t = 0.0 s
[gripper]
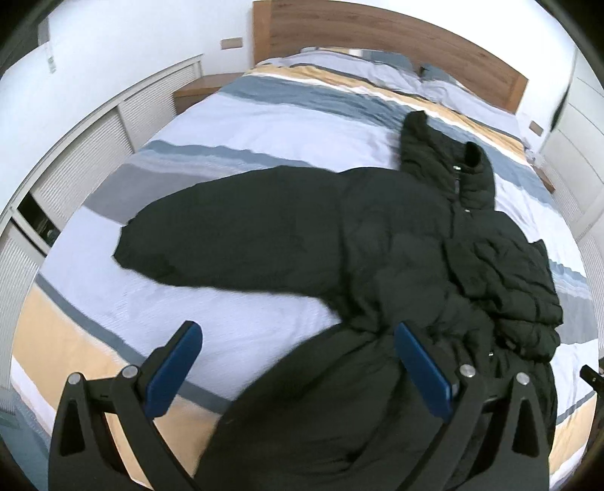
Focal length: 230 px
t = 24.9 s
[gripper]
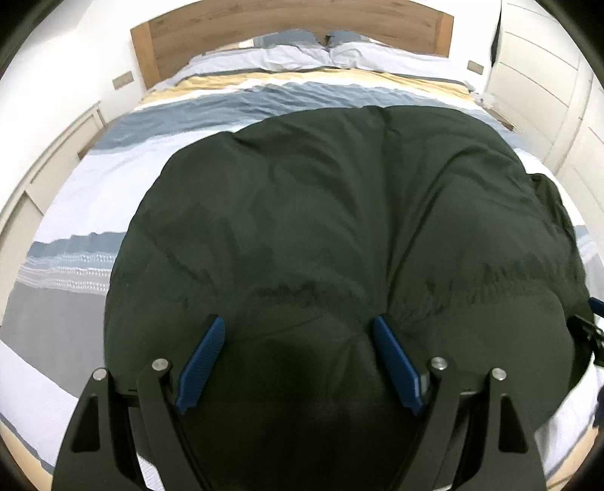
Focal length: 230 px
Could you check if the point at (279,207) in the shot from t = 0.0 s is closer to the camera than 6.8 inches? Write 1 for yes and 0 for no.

0

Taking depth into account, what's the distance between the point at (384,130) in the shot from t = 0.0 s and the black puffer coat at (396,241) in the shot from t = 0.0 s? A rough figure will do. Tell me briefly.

18 inches

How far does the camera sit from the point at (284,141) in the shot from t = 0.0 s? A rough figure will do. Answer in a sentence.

That's 20 inches.

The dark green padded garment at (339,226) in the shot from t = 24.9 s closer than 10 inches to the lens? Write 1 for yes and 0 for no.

1

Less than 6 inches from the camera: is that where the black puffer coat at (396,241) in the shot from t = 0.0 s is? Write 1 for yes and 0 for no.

0

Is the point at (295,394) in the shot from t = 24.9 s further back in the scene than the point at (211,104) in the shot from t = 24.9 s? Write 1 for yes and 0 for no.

0

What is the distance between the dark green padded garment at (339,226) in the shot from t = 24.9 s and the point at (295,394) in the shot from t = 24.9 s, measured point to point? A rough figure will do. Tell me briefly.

Estimated: 4 inches.

